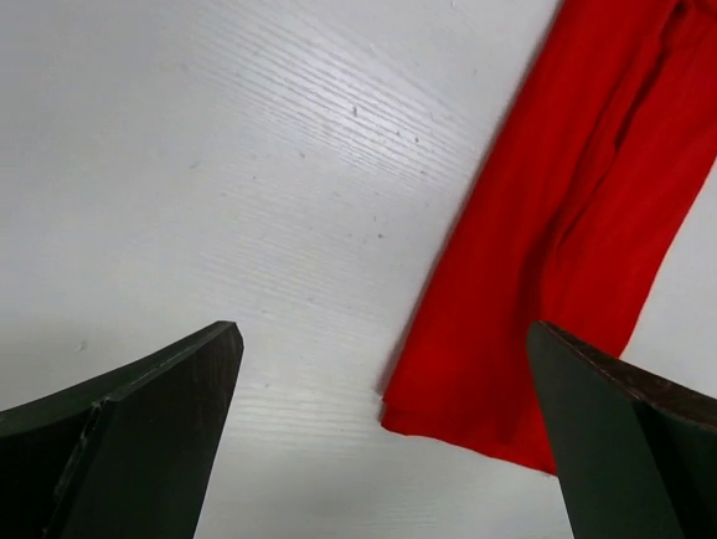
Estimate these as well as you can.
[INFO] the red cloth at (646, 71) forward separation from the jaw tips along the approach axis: 0.284 m
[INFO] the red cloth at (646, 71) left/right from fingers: 0.202 m to the right
